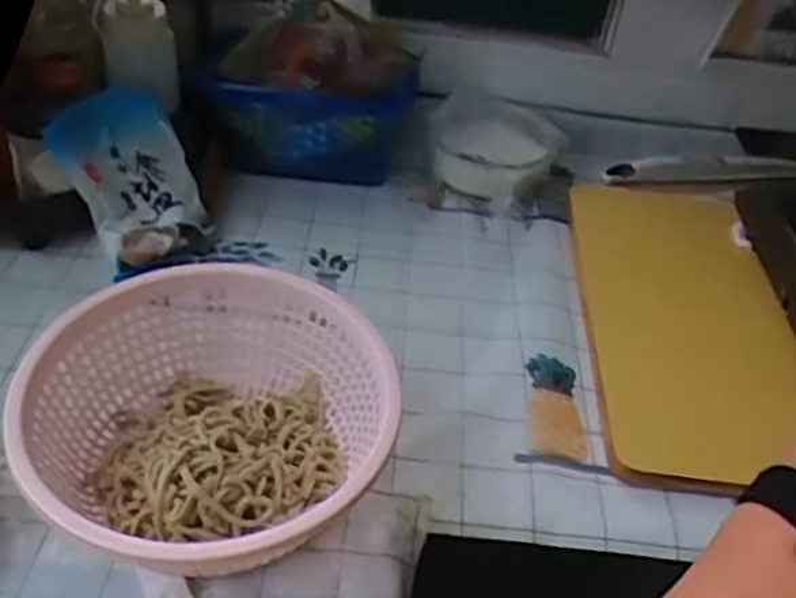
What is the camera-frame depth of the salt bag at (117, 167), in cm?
72.4
